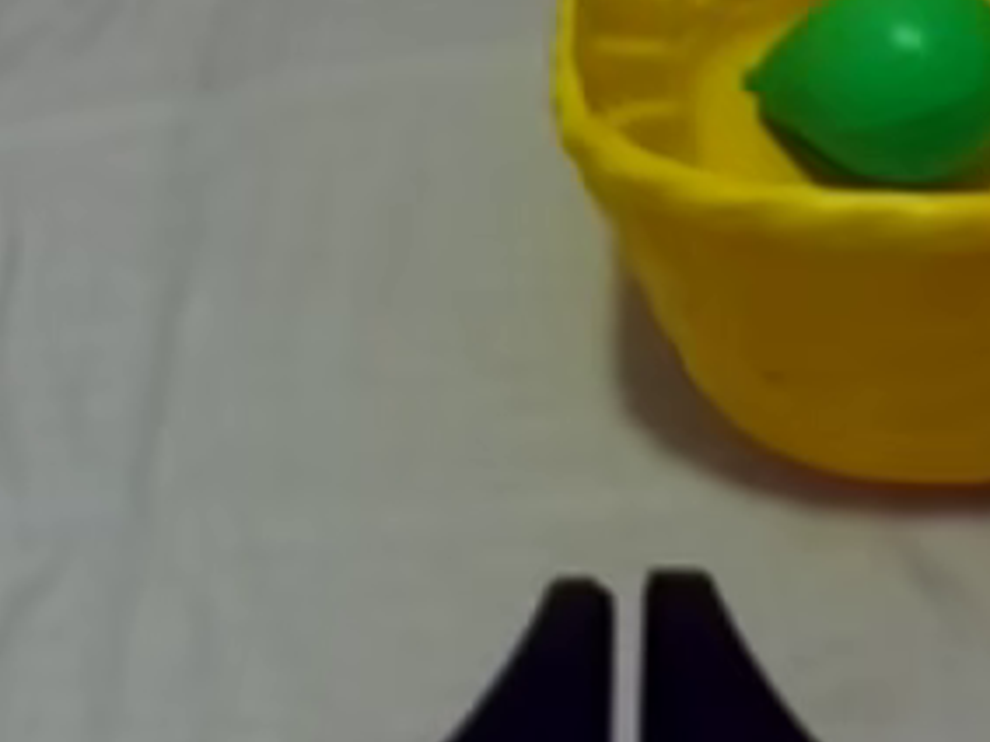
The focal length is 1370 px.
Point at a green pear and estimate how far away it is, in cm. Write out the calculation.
Location: (890, 68)
Opposite edges: (820, 3), (980, 164)
Size in the image = sqrt((980 - 820)^2 + (164 - 3)^2) = 227 px
Real size: about 6.4 cm
Distance from the camera = focal length * real size / size in the image = 1370 * 6.4 / 227 = 38.6 cm
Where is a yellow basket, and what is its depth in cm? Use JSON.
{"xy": [970, 362], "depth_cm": 27.1}
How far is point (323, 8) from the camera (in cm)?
47.0
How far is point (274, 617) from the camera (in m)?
0.301
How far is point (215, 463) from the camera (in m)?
0.332
